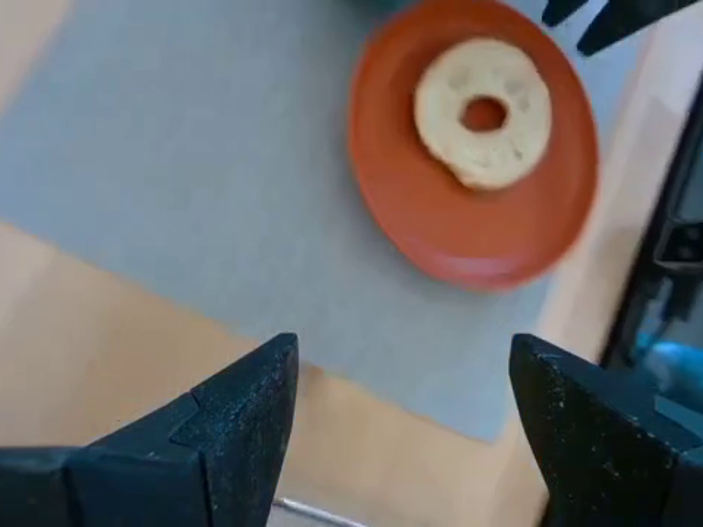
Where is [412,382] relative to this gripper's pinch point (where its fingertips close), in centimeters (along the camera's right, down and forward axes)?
(3.0, 6.3, 21.9)

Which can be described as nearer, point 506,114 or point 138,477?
point 138,477

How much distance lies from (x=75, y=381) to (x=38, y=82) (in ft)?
0.536

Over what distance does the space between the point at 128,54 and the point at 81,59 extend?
0.025m

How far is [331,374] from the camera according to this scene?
0.309 meters

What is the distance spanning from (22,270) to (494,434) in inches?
12.76

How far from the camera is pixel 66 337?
0.845ft

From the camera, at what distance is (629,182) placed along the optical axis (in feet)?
1.362

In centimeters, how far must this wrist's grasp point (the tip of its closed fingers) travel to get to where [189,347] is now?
20.3

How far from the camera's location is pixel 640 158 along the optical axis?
16.60 inches

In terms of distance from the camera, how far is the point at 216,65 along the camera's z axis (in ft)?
0.953

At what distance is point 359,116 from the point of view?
0.301m

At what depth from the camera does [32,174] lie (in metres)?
0.254

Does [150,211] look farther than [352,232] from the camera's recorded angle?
No

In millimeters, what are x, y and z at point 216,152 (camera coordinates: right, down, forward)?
(-82, -67, 288)

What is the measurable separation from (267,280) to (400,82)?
15.8cm

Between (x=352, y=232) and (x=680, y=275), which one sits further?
(x=680, y=275)

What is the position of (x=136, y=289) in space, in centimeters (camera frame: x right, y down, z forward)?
(-12.2, 1.5, 27.0)

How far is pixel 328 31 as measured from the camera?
31.7 cm

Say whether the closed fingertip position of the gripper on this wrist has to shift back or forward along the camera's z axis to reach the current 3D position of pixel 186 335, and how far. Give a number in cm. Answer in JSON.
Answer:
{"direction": "forward", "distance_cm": 17.0}

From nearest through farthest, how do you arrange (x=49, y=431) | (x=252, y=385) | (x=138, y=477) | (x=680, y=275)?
(x=138, y=477), (x=252, y=385), (x=49, y=431), (x=680, y=275)

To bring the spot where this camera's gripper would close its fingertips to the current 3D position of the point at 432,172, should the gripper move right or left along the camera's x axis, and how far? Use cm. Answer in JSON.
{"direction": "right", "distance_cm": 4.5}

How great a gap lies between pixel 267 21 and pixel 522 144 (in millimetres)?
193

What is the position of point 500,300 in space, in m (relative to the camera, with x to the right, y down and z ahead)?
(0.113, 0.028, 0.358)

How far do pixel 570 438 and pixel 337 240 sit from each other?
242mm

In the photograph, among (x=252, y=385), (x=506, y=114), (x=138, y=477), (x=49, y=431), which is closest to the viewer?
(x=138, y=477)

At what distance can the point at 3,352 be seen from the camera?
0.247 m
